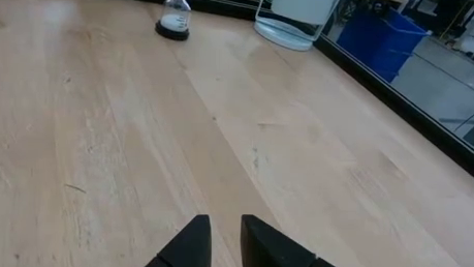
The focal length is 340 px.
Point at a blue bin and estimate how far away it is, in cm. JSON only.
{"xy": [380, 39], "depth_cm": 270.7}
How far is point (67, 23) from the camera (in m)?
0.384
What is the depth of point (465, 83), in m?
3.885
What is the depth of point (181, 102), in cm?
32.3
